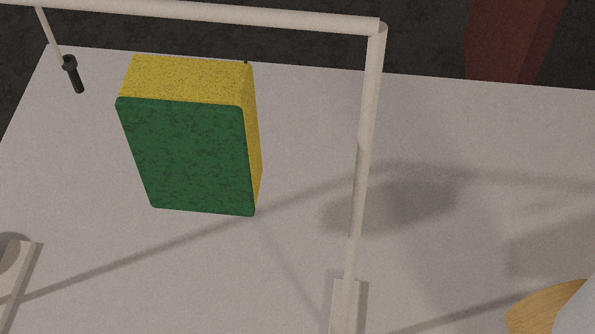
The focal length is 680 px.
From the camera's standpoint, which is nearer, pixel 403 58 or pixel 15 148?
pixel 15 148

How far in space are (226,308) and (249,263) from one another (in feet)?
0.195

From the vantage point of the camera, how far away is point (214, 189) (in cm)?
41.7

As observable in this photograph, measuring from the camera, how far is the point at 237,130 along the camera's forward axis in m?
0.366

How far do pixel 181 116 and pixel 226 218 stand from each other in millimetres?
458

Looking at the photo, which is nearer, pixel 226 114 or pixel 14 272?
pixel 226 114

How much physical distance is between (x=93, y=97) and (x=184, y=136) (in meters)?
0.592

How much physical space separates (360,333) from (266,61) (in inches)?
62.75

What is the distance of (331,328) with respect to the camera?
0.718m

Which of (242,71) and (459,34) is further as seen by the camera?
(459,34)

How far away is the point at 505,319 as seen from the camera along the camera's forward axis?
618 mm

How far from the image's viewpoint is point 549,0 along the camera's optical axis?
4.170 ft

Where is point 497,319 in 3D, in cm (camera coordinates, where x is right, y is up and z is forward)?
(21.5, -16.4, 73.5)

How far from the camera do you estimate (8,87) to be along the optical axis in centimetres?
216.7

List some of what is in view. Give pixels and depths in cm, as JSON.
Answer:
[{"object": "bolt", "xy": [72, 72], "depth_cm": 40.3}, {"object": "sponge", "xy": [193, 132], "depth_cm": 37.2}]

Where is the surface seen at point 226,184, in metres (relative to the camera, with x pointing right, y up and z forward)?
(-0.043, -0.011, 0.411)

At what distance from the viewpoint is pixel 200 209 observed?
1.440 ft

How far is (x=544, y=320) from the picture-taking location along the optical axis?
0.572 meters
